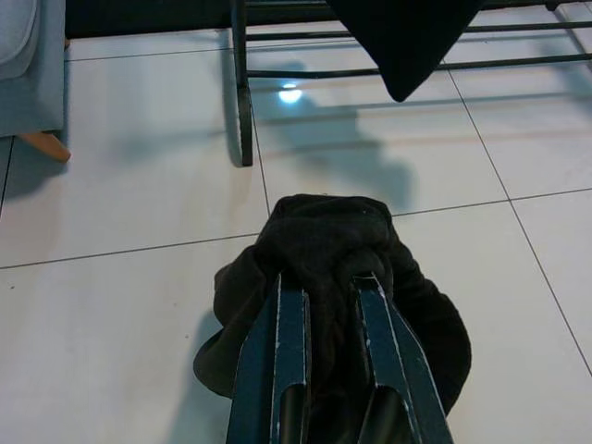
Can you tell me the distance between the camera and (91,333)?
0.72 m

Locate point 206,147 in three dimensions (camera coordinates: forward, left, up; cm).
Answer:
(91.6, 22.5, 17.4)

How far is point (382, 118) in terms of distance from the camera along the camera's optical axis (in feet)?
3.25

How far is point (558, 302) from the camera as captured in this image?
825 millimetres

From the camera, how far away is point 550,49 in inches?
44.77

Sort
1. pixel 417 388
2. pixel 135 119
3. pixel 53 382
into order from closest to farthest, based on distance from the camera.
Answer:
pixel 417 388 → pixel 53 382 → pixel 135 119

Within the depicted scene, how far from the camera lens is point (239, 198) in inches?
34.11

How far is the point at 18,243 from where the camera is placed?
0.79 meters

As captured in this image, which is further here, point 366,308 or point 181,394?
point 181,394

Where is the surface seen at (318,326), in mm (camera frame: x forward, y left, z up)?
(87, -5, -25)

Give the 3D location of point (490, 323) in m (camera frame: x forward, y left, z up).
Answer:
(0.793, -0.409, -0.223)

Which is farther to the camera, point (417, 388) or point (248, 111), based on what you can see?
point (248, 111)

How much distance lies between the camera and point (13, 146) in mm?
877

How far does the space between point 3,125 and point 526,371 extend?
111.2 cm

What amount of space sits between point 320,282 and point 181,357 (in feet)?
2.34

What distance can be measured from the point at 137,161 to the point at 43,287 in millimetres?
334

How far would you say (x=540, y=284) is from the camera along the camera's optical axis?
2.753 ft

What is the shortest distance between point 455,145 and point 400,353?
1003mm

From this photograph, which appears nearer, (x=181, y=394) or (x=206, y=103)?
(x=181, y=394)

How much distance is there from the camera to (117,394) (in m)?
0.68

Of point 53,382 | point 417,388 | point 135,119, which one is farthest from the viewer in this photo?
point 135,119

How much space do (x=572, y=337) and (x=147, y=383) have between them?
87.4cm

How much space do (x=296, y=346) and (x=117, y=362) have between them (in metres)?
0.76
